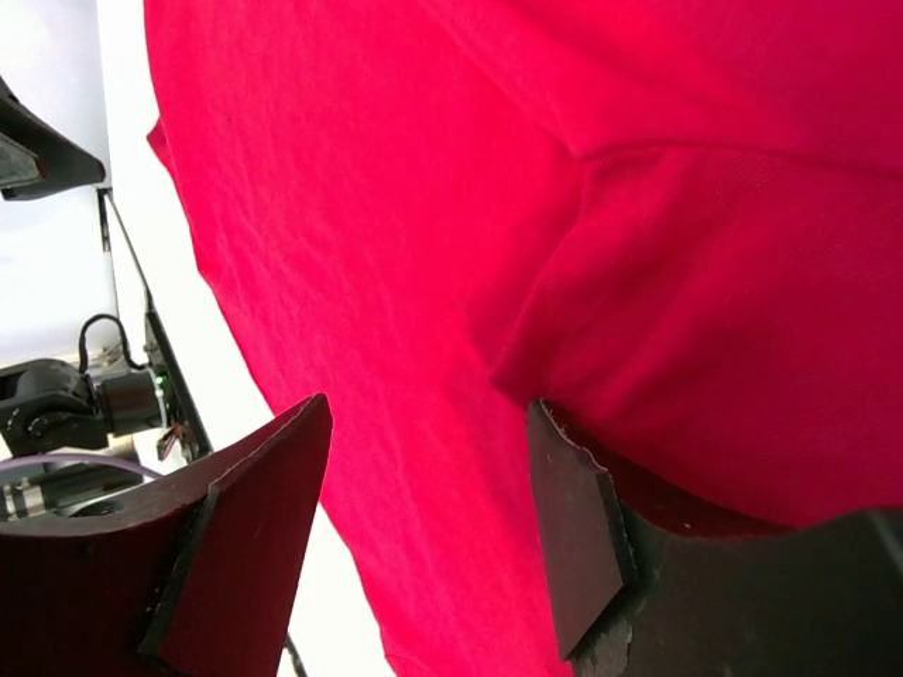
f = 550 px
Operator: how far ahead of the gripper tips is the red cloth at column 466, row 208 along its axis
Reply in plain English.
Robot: About 1.9 inches.
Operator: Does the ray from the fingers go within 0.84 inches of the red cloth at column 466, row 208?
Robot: no
